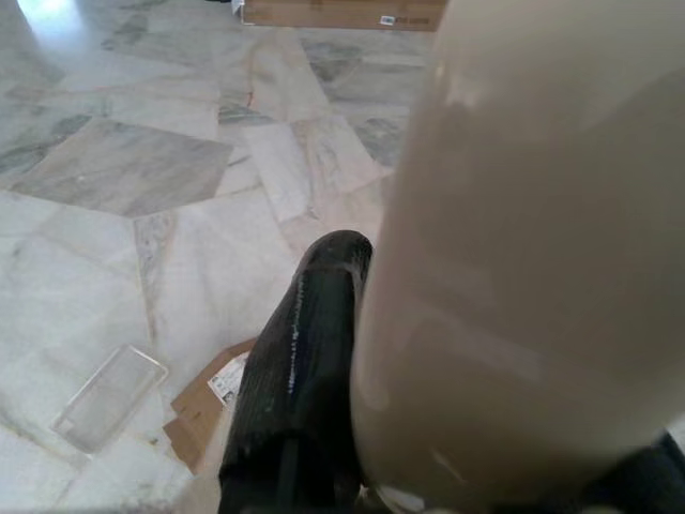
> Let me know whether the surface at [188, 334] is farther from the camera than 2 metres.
No.
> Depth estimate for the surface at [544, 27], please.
~0.062 metres.
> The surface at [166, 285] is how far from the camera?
~0.867 metres.
